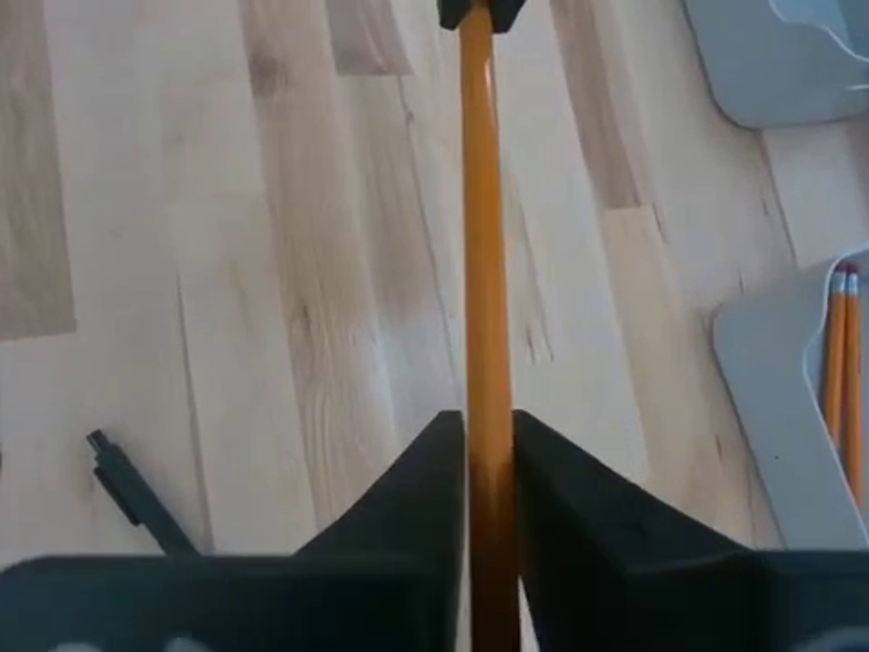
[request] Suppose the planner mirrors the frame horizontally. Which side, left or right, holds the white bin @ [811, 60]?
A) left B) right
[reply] A)
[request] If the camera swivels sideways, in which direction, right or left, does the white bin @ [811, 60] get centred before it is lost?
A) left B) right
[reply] B)
